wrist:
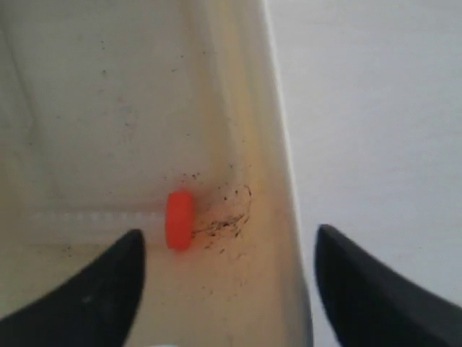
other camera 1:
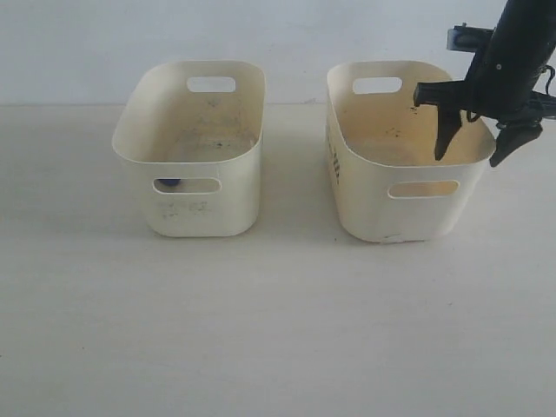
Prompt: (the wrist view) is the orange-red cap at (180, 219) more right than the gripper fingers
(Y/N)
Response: N.

